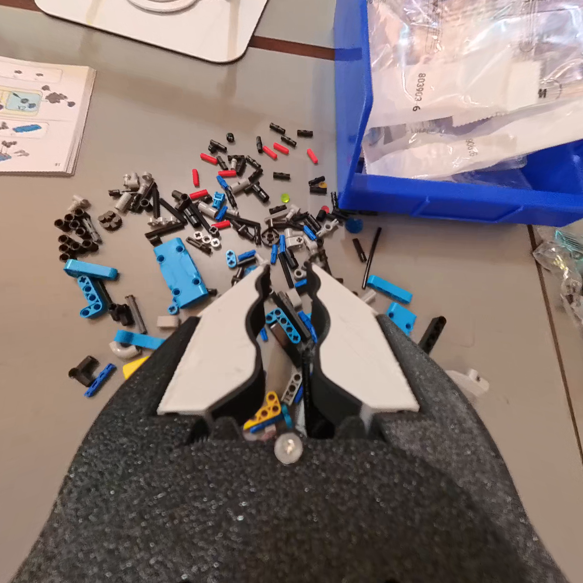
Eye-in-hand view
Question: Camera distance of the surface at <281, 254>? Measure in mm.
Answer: I'd say 207 millimeters.

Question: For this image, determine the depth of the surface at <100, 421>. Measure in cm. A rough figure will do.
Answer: Estimated at 6 centimeters.

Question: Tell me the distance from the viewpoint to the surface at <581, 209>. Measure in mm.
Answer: Estimated at 192 millimeters.

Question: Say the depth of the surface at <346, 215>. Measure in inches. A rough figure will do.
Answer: 9 inches, roughly.

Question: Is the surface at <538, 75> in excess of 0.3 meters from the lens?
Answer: No

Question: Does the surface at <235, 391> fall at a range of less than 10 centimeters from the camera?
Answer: Yes

